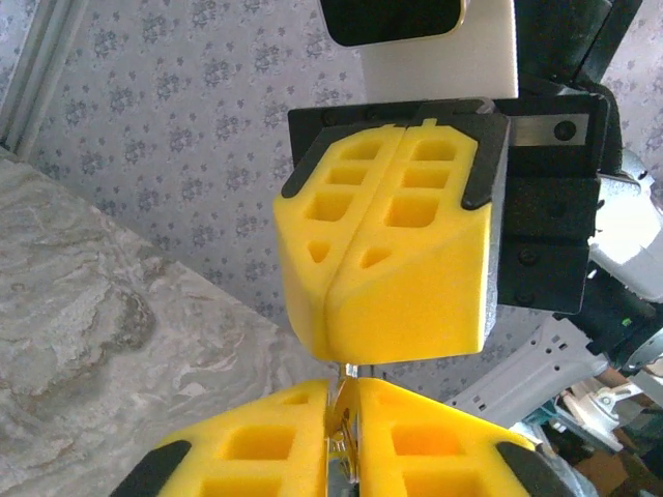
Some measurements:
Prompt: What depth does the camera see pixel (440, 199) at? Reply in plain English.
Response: Pixel (440, 199) sits about 8.5 cm away.

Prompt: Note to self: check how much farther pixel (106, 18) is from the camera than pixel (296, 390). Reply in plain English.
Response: The gap is 55.8 cm.

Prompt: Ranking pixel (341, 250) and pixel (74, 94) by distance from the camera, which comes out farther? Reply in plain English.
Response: Pixel (74, 94), it's more distant.

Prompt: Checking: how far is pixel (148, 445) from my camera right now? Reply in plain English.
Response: Close to 41.1 cm.

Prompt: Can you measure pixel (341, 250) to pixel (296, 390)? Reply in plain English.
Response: About 3.1 cm apart.

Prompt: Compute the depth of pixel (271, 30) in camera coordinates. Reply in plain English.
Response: Looks like 62.7 cm.

